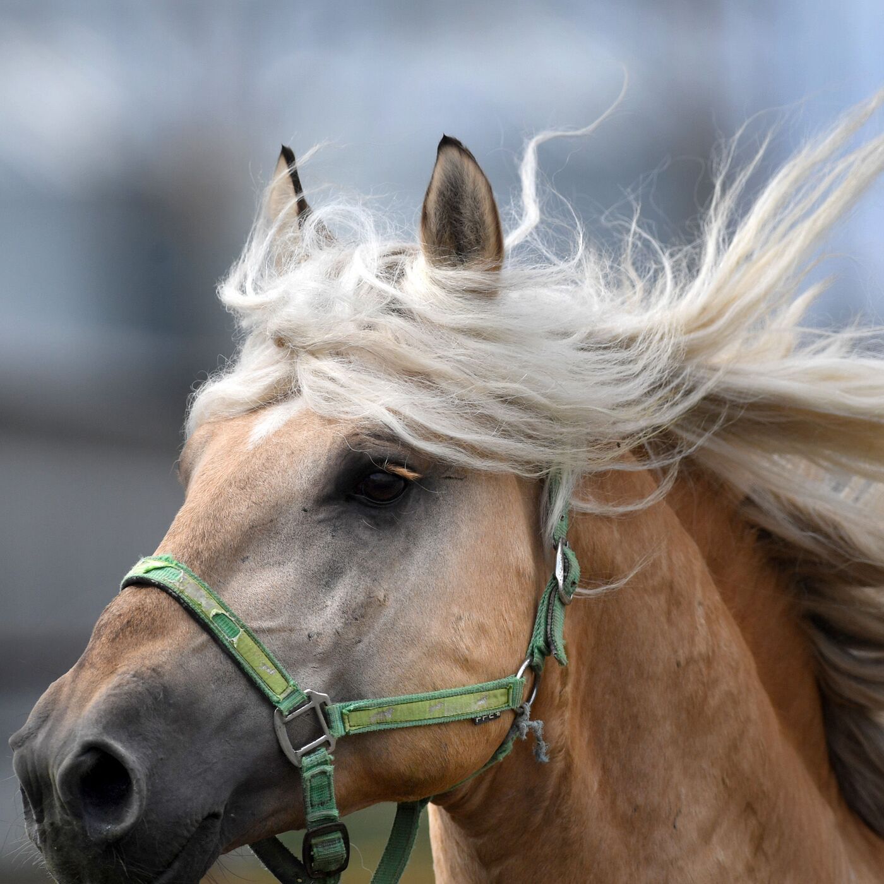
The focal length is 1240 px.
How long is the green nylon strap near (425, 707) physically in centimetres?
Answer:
15.4 cm.
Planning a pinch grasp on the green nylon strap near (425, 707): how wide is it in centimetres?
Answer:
The green nylon strap near (425, 707): about 2.4 cm.
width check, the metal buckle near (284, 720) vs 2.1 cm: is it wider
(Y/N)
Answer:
Y
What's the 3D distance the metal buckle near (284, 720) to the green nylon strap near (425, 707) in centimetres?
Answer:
About 11.2 cm, straight-line.
